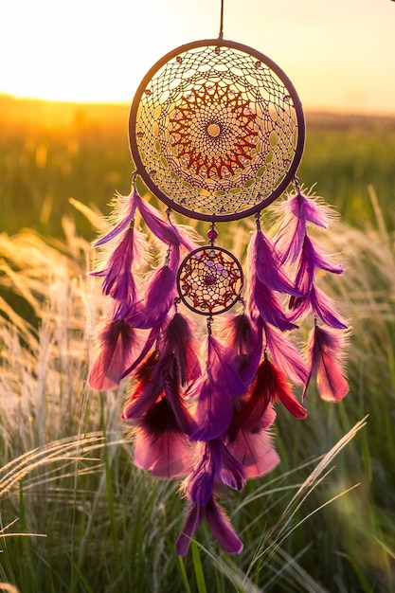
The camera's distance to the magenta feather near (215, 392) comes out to 132 centimeters.
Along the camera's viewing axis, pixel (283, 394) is 138 centimeters out.
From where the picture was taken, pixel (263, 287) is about 133 centimeters away.
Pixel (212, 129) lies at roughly 135 centimeters from the camera.
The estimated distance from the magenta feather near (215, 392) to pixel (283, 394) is 10 centimeters.
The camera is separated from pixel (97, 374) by 137 centimeters.
